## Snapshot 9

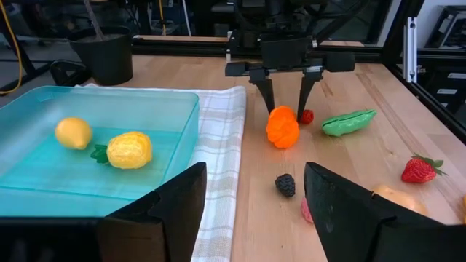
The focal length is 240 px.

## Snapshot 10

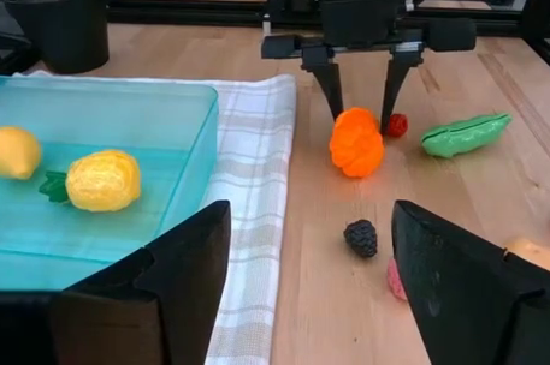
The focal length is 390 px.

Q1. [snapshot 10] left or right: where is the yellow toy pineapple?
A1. left

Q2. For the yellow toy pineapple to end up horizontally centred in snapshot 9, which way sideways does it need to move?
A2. right

